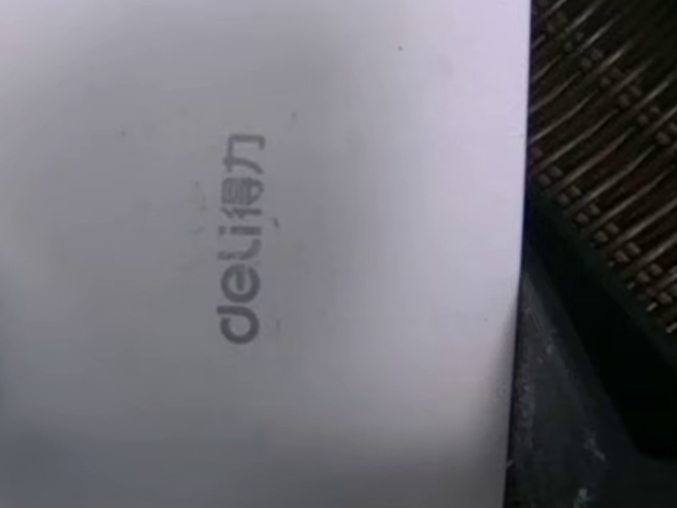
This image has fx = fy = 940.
I need to know: is the spot at (550, 19) over 0.1 m from the camera? -> yes
Tell me how far into the scene the spot at (130, 339) sits, measured from the camera. Measure in meters. -> 0.109
how far away is the spot at (297, 148) from the camera in this shot
Measure in meters. -> 0.107
Please verify whether the lens is less than 0.19 m from the spot at (482, 77). -> yes
How much is the distance from the spot at (219, 106) to the spot at (498, 187) in meters? -> 0.033
How far back from the lens is the spot at (39, 410) in meters? -> 0.109
Looking at this photo, what's the depth of the spot at (498, 187) in meters? -> 0.112
Estimate depth: the spot at (219, 106). Measure in meters. -> 0.105
